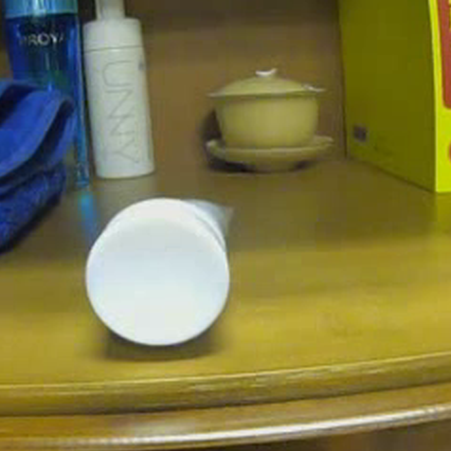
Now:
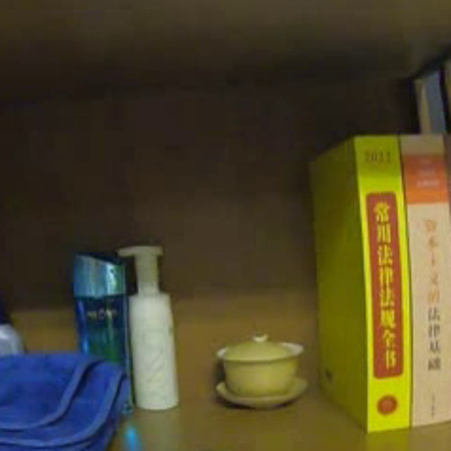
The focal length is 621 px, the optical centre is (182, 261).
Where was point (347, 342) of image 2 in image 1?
[384, 87]
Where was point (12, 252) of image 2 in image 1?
out of view
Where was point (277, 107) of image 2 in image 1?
out of view
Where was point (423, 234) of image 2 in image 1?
out of view
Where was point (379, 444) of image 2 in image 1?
out of view
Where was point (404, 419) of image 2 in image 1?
out of view
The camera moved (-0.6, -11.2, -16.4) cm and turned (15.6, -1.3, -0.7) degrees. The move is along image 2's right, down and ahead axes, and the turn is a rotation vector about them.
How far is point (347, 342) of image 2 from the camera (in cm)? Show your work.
Match in image 1: (384, 87)
Lens distortion: too large to triangulate
Estimated depth ≈ 53.6 cm
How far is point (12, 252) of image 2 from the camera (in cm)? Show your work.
Match in image 1: out of view, so can't triangulate
Estimated depth ≈ 64.8 cm
